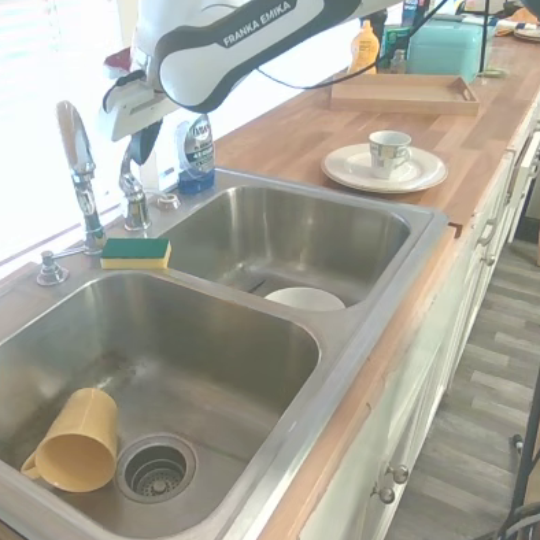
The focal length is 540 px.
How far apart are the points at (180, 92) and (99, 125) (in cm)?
18.7
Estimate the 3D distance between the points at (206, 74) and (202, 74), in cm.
0.5
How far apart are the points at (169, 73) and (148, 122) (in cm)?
20.3
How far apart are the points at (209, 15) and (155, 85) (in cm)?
14.1
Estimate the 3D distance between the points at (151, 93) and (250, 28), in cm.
24.3
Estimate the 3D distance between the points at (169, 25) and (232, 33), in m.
0.14
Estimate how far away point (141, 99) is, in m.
0.76
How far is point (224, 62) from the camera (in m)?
0.59
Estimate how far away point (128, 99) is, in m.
0.73
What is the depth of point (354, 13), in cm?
54.1
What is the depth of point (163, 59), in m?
0.61
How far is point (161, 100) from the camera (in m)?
0.80
